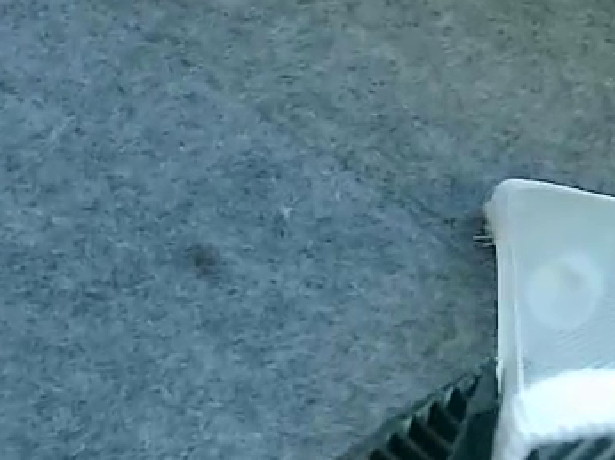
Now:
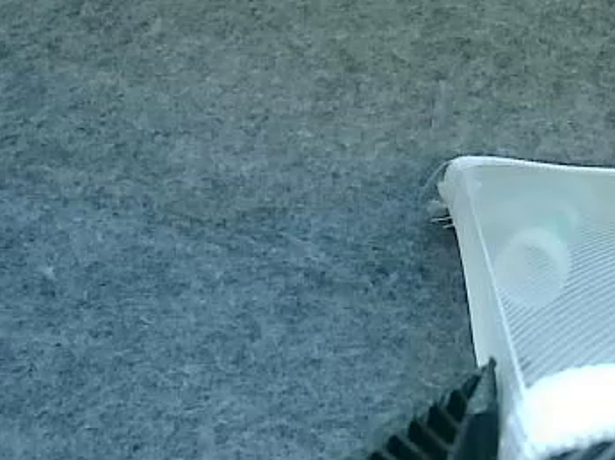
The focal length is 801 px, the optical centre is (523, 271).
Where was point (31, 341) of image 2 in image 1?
[250, 270]
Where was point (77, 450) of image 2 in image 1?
[258, 385]
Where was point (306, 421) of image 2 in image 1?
hidden
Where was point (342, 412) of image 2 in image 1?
hidden
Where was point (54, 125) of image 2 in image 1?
[328, 79]
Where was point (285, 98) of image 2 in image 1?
[537, 124]
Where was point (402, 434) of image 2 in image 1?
on the gripper
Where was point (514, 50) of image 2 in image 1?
out of view
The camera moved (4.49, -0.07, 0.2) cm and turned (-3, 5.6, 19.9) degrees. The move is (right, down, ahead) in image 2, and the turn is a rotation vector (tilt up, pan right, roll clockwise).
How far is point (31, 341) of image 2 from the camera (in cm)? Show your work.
In image 1: (250, 270)
Lens distortion: small
Corrected for the turn = (250, 270) rotated by (3, -5.6, -19.9) degrees = (171, 338)
Disparity in x = 171 − 31 = 140 px
Pixels from centre = 171 − 523 = -352 px
Depth = (focal length × move right − pixels from centre × move ahead) ÷ disparity = (801 × 4.49 − (-352) × 0.2) ÷ 140 = (3596.49 − (-70.4)) ÷ 140 = 3666.89 ÷ 140 = 26.2 cm
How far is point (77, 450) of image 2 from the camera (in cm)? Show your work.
In image 1: (258, 385)
Lens distortion: small
Corrected for the turn = (258, 385) rotated by (3, -5.6, -19.9) degrees = (222, 446)
Disparity in x = 222 − 77 = 145 px
Pixels from centre = 222 − 523 = -301 px
Depth = (focal length × move right − pixels from centre × move ahead) ÷ disparity = (801 × 4.49 − (-301) × 0.2) ÷ 145 = (3596.49 − (-60.2)) ÷ 145 = 3656.69 ÷ 145 = 25.2 cm
